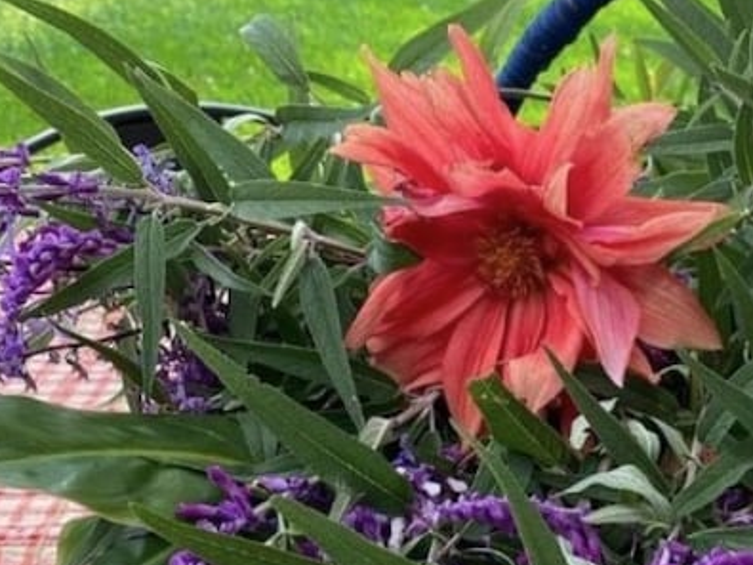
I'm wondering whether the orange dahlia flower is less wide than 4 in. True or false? False.
